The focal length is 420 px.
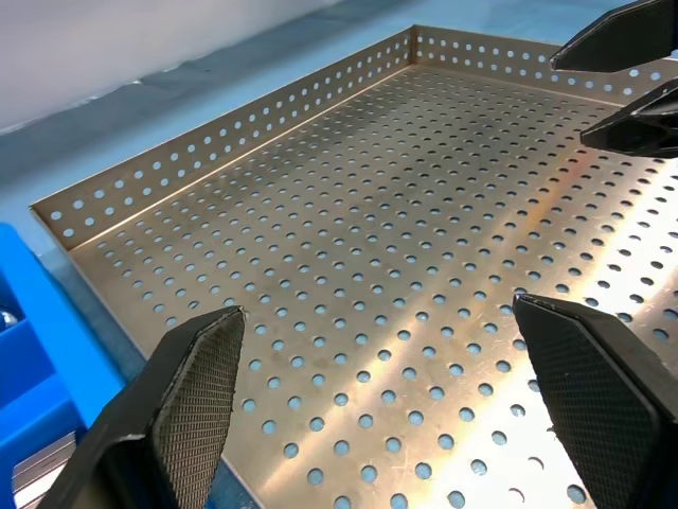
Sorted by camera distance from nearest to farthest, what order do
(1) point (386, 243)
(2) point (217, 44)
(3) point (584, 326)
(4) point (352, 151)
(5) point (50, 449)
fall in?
(3) point (584, 326) < (5) point (50, 449) < (1) point (386, 243) < (4) point (352, 151) < (2) point (217, 44)

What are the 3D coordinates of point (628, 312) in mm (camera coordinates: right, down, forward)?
(148, 27, 211)

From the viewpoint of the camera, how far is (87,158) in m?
0.41

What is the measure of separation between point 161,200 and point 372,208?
168mm

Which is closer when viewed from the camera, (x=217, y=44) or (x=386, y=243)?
(x=386, y=243)

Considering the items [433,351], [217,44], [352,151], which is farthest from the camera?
[217,44]

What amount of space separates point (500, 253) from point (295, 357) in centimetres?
13.5

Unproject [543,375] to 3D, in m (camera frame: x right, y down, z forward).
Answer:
(0.045, 0.026, 0.092)

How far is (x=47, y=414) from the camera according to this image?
0.553 feet

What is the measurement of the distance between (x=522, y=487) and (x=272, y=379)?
118 mm

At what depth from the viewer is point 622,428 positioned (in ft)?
0.22

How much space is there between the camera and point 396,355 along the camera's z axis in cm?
20.7

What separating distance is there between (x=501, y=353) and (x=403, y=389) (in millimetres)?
52

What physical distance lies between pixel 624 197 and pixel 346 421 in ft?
0.76

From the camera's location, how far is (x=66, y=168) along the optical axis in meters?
0.40

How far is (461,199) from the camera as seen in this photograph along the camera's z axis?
0.952 ft

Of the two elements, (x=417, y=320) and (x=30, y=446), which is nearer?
(x=30, y=446)

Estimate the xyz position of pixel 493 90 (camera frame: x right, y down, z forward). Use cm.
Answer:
(15.4, -16.8, 41.5)

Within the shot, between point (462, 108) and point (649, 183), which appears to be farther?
point (462, 108)

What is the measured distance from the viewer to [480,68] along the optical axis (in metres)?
0.44

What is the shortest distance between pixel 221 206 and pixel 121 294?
96 mm

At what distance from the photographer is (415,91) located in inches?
16.98

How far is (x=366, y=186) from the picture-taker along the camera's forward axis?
1.033 ft
